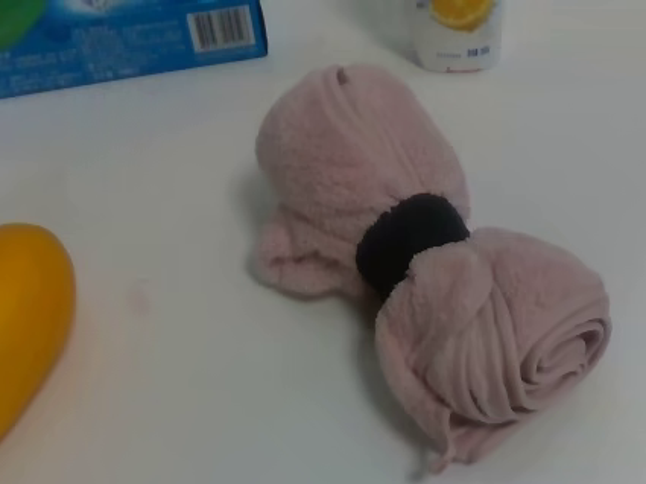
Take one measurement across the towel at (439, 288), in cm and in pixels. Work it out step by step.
Physical size ≈ 18.2 cm
Edge pixels: (275, 106), (546, 406)
Size in pixels = √((546 − 275)² + (406 − 106)²) = 404 px
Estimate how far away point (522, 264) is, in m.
0.384
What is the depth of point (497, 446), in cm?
41.2
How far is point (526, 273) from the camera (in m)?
0.381
